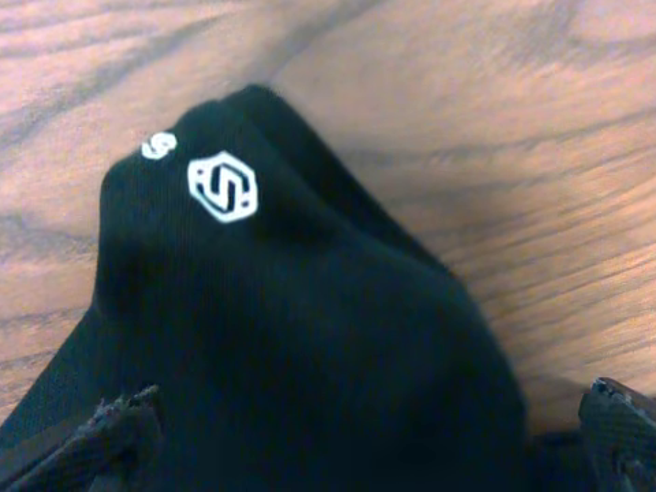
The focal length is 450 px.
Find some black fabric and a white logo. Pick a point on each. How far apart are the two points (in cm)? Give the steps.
Black fabric: pixel (299, 328), depth ~ 12.1 cm
White logo: pixel (222, 178), depth ~ 12.9 cm
Offset across the image ~ 4.9 cm
Depth offset = 12.9 - 12.1 = 0.8 cm
Distance = sqrt(offset across the image**2 + depth offset**2) = sqrt(4.9**2 + 0.8**2) = 5.0 cm
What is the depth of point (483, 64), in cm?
14.7
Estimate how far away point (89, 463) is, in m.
0.071
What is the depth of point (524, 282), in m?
0.130
